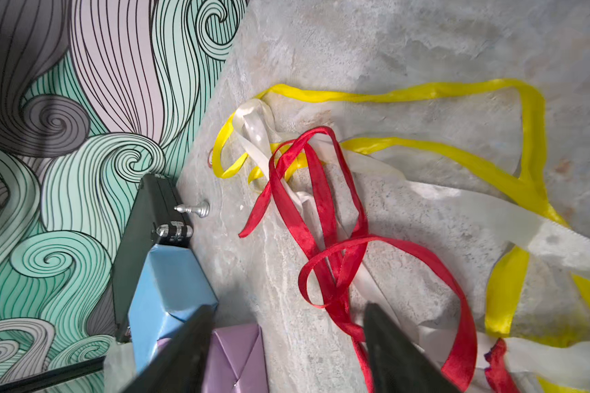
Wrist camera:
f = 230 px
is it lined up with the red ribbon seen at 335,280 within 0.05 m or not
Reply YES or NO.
NO
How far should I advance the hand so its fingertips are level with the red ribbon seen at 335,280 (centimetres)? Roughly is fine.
11
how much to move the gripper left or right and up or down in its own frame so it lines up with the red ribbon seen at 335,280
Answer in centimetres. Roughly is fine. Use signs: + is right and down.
(5, 10)
